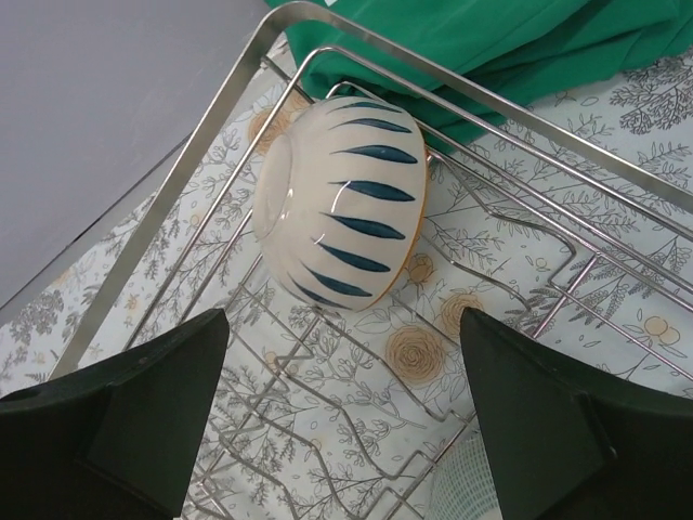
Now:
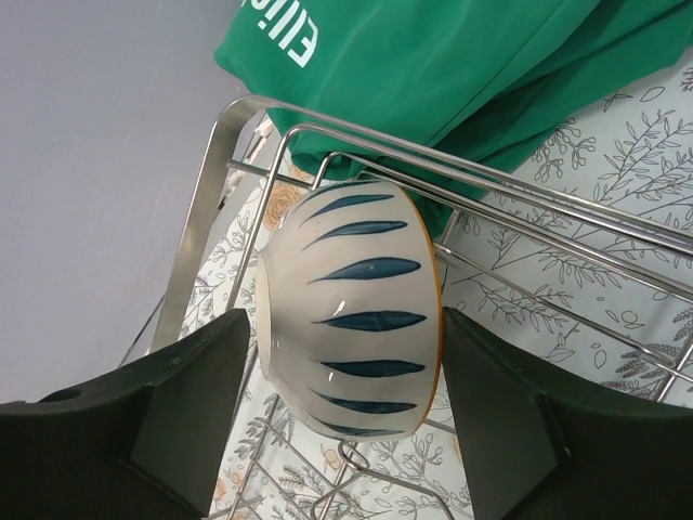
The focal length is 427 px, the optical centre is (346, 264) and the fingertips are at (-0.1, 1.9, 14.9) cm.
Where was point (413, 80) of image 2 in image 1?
[428, 34]
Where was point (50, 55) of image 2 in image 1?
out of view
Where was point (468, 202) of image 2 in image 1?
[441, 154]
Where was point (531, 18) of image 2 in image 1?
[527, 9]
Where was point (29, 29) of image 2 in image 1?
out of view
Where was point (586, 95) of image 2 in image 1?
[547, 87]
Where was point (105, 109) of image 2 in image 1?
out of view
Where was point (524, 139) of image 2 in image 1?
[491, 113]
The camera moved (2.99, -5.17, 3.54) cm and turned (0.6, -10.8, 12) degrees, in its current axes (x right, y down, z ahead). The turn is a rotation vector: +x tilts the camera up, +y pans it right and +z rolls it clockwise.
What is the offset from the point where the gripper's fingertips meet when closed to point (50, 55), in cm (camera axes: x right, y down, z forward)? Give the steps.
Match in image 1: out of view, so can't triangulate
Estimated depth ≈ 21.6 cm
Right of the camera ≈ -15.2 cm
Down from the camera ≈ -10.7 cm
From the fingertips = (right, down, depth) − fingertips = (-15.2, -10.7, 21.6) − (-0.1, 1.9, 14.9) = (-15.1, -12.6, 6.7) cm
If I closed now, would that point be between the fingertips? no
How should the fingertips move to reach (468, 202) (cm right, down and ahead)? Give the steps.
Match in image 1: (441, 154)
Lens distortion: small
With the camera's turn undone = (441, 154) rotated by (-0.6, 10.8, -12) degrees = (503, 126)
Disparity in y = 126 − 202 = -76 px
Pixels from centre = 126 − 264 = -138 px
Depth = (focal length × move down − pixels from centre × move ahead) ÷ disparity = (427 × (-5.17) − (-138) × 3.54) ÷ (-76) = (-2207.59 − (-488.52)) ÷ (-76) = -1719.07 ÷ (-76) = 22.6 cm
Right of the camera = (x − centre x) × depth ÷ focal length = (468 − 346) × 22.6 ÷ 427 = 6.5 cm
Down from the camera = (y − centre y) × depth ÷ focal length = (202 − 264) × 22.6 ÷ 427 = -3.3 cm
From the fingertips = (right, down, depth) − fingertips = (6.5, -3.3, 22.6) − (-0.1, 1.9, 14.9) = (6.6, -5.2, 7.7) cm
If I closed now, would that point be between the fingertips? no
